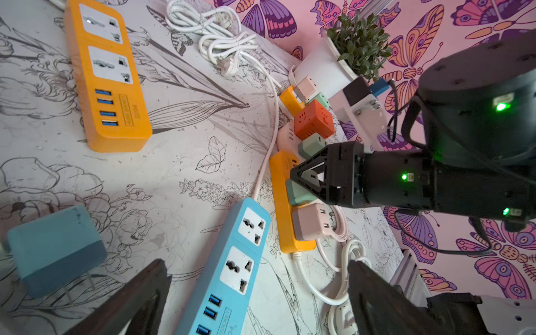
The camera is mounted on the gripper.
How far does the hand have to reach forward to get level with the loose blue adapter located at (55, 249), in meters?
0.025 meters.

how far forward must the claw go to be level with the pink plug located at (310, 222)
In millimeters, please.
134 millimeters.

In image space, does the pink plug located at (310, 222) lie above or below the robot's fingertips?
Above.

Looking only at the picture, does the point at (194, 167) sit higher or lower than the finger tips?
Higher.

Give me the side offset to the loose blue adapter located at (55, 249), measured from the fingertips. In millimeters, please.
Left: 137 millimeters.

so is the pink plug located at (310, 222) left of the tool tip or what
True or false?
False.

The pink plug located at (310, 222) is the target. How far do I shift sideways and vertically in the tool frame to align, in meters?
Right: 0.069 meters / down: 0.095 meters.

